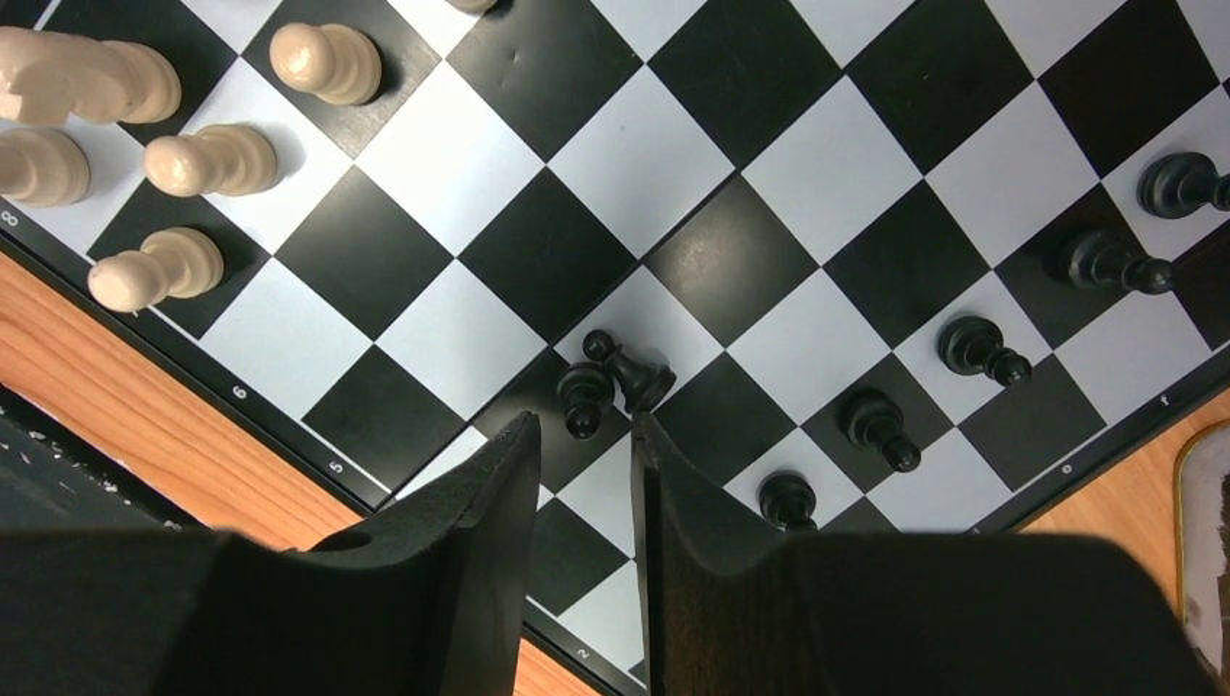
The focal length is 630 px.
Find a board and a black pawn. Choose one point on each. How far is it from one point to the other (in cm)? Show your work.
Board: pixel (753, 181), depth ≈ 14.8 cm
Black pawn: pixel (975, 354), depth ≈ 15.6 cm
Offset in the image plane ≈ 7.1 cm
Depth offset = 15.6 - 14.8 = 0.8 cm
Distance = √(offset in the image plane² + depth offset²) = √(7.1² + 0.8²) = 7.1 cm
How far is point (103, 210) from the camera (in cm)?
14.6
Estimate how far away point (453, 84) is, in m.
0.139
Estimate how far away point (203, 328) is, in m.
0.156
